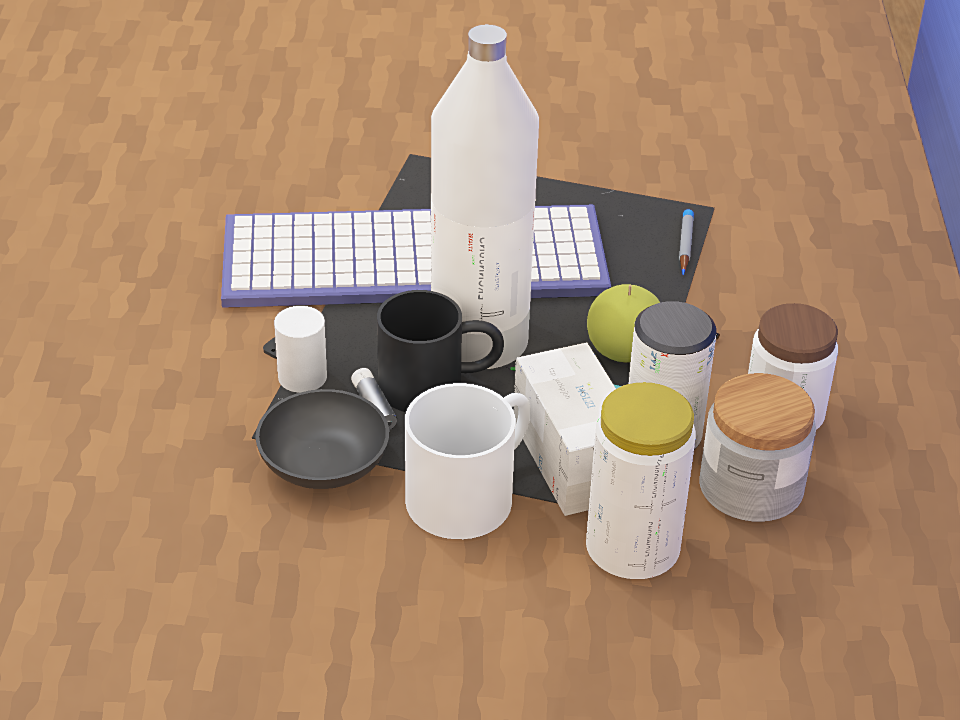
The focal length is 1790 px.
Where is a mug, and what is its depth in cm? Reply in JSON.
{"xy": [462, 481], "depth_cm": 137.9}
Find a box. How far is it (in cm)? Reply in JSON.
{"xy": [563, 418], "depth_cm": 142.4}
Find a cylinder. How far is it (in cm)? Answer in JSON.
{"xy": [300, 348], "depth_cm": 151.6}
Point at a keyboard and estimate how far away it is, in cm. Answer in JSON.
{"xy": [386, 256], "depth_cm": 167.2}
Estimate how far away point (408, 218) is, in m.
1.718
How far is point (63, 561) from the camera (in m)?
1.396
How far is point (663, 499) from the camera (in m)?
1.333
